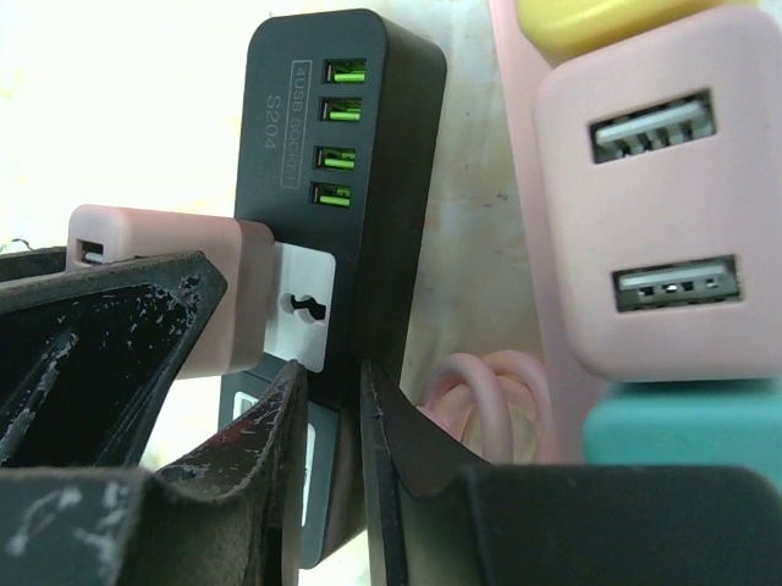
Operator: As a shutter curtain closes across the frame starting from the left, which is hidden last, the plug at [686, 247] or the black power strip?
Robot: The plug.
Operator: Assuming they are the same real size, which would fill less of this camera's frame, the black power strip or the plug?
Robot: The black power strip.
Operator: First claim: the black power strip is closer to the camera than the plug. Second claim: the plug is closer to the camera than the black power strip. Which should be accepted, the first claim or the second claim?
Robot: The second claim.
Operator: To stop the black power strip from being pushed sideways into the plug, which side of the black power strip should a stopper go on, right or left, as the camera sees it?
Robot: Right.
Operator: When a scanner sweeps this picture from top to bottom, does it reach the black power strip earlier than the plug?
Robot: Yes.
